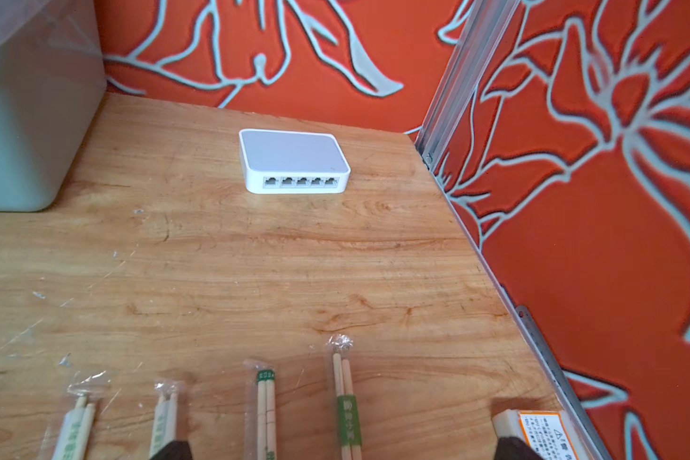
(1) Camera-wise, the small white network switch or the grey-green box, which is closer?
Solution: grey-green box
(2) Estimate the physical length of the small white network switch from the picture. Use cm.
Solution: 10.5
